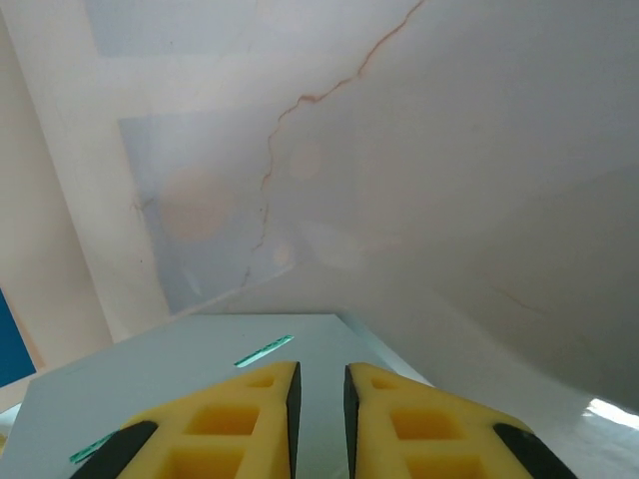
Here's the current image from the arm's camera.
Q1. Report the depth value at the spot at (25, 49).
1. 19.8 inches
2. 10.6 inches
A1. 1

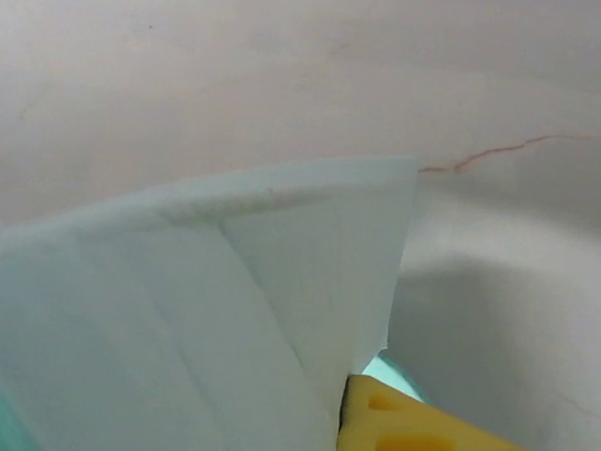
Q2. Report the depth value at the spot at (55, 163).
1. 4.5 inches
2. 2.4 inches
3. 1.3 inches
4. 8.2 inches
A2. 4

